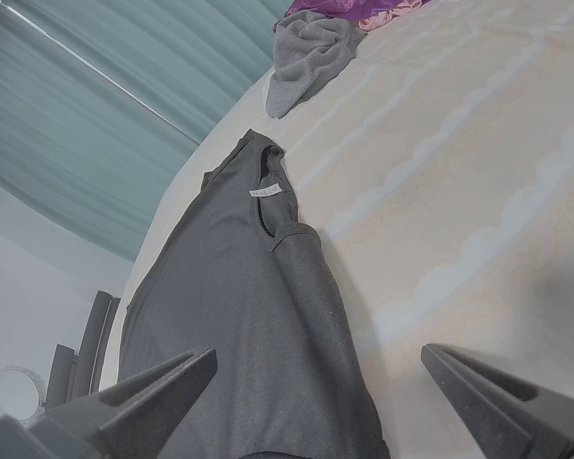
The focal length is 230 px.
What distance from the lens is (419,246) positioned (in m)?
0.107

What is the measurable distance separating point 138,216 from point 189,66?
4.569 ft

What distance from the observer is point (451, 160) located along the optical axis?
0.113m

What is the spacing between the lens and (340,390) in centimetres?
9.0

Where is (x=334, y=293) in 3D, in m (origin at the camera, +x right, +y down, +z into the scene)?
(0.027, 0.037, 0.125)

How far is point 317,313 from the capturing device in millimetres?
122

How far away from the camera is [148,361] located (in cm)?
28.0

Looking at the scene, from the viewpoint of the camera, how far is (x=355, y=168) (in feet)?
0.573

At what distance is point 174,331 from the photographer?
26.0cm

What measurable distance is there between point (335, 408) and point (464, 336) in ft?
0.221

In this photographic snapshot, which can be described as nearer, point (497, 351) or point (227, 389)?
point (497, 351)

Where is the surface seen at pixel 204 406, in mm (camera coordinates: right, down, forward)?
(-72, 144, 152)

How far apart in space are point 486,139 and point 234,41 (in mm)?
1615

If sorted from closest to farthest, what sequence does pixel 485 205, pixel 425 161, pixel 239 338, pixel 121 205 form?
1. pixel 485 205
2. pixel 425 161
3. pixel 239 338
4. pixel 121 205

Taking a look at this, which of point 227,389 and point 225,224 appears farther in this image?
point 225,224

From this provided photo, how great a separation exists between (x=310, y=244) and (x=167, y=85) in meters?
1.702

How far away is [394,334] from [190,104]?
174.3 cm

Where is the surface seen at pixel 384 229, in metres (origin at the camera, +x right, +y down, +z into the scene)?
(0.059, -0.001, 0.129)

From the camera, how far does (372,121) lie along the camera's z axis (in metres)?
0.189

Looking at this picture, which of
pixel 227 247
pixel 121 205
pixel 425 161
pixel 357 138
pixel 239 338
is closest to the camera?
pixel 425 161

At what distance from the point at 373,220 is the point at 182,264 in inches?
12.61

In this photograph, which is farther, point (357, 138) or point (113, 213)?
point (113, 213)

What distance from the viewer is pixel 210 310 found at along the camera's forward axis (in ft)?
0.721
